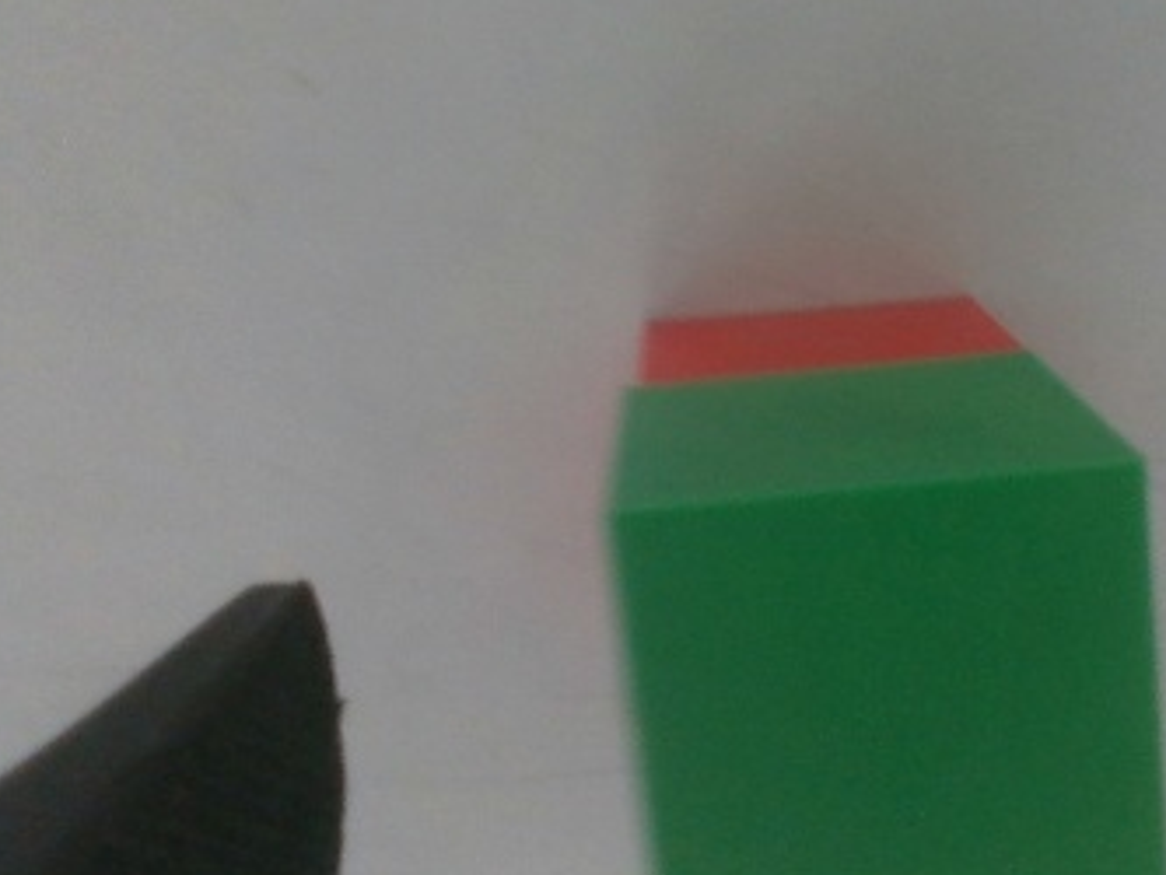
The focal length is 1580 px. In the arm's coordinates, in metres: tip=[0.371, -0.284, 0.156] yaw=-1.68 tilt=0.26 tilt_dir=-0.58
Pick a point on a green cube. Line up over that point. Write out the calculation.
Green cube: at (880, 544)
Where the gripper would land: (807, 620)
Error right in the picture ≈ 0.006 m
Error up in the picture ≈ 0.006 m
Picture right, in the arm's axes = (cos(yaw), sin(yaw)) = (cos(-1.68), sin(-1.68)) = (-0.109, -0.994)
Picture up, in the arm's axes = (-sin(yaw), cos(yaw)) = (0.994, -0.109)
Move = error right × picture right + error up × picture up = 0.006 × (-0.109, -0.994) + 0.006 × (0.994, -0.109) = (0.005, -0.007) m
Goal = tip + move = (0.371, -0.284) + (0.005, -0.007) = (0.376, -0.291) m
Length of the move = √(0.005² + (-0.007)²) = 0.009 m
Lined up before moving (within 0.02 m)? 0.009 < 0.02, so yes
